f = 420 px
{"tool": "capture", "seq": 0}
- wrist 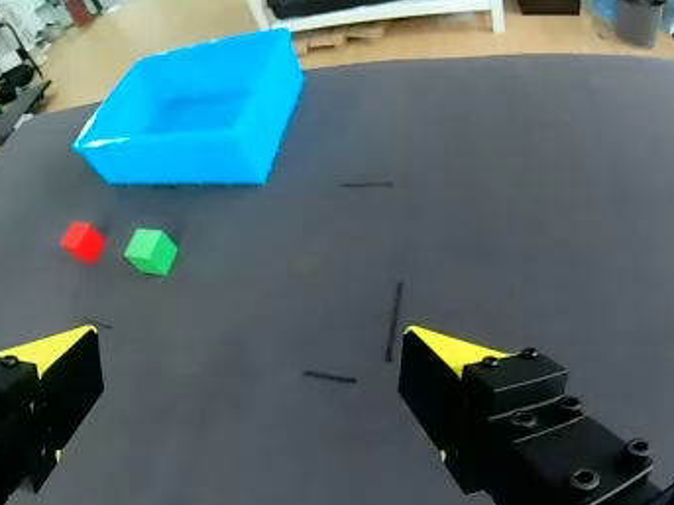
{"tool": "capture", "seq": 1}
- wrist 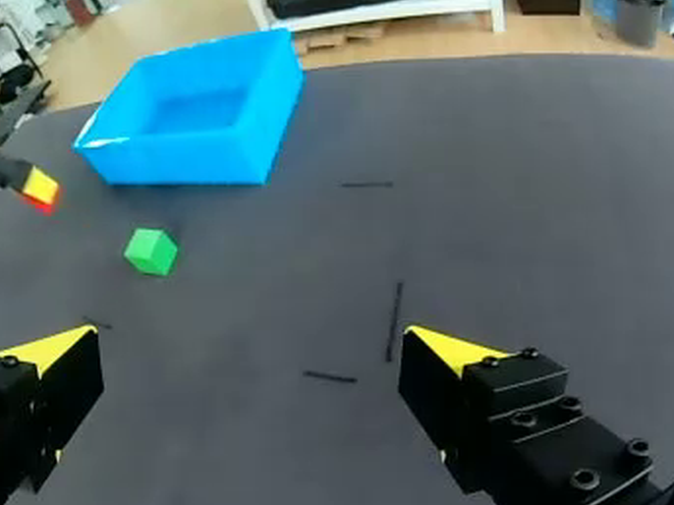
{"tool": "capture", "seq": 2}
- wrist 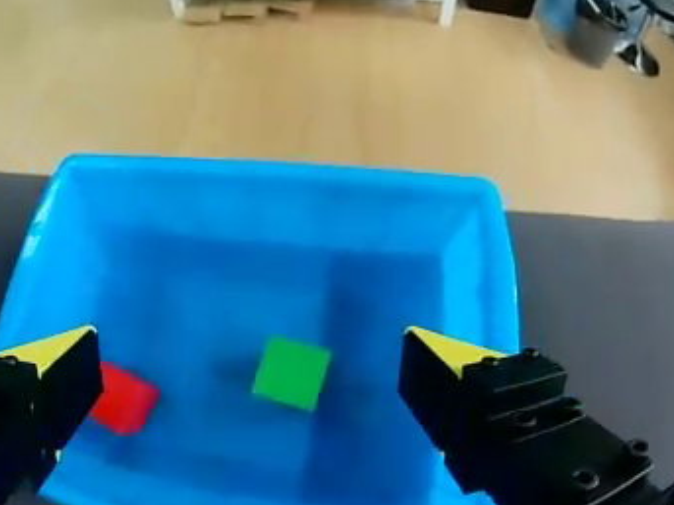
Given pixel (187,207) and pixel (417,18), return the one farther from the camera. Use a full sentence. Comparing pixel (187,207) with pixel (417,18), the object at greater depth is pixel (417,18).
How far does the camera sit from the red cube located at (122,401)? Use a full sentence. The camera is separated from the red cube located at (122,401) by 0.18 m.
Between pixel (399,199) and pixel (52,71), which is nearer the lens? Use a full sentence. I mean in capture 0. Of pixel (52,71) and pixel (399,199), the shallower in depth is pixel (399,199).
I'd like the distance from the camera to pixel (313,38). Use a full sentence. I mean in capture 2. The distance between the camera and pixel (313,38) comes out to 1.38 m.
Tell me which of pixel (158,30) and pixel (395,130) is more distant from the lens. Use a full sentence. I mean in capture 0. Checking pixel (158,30) against pixel (395,130), the farther from the camera turns out to be pixel (158,30).
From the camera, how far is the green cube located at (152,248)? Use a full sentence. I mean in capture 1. The green cube located at (152,248) sits 0.33 m from the camera.
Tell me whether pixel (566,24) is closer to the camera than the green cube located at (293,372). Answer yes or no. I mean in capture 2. No
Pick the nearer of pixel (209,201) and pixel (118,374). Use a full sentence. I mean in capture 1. Checking pixel (209,201) against pixel (118,374), the one with less depth is pixel (118,374).
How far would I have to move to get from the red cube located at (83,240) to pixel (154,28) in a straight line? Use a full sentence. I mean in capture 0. Between the red cube located at (83,240) and pixel (154,28), the distance is 2.91 m.
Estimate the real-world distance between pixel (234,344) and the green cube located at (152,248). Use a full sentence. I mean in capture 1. From pixel (234,344) to the green cube located at (152,248) it is 0.11 m.
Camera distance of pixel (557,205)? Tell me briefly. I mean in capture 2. The scene depth at pixel (557,205) is 1.14 m.
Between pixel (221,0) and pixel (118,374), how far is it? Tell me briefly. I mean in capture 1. The distance from pixel (118,374) to pixel (221,0) is 2.92 m.
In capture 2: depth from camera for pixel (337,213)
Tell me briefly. Pixel (337,213) lies at roughly 0.21 m from the camera.
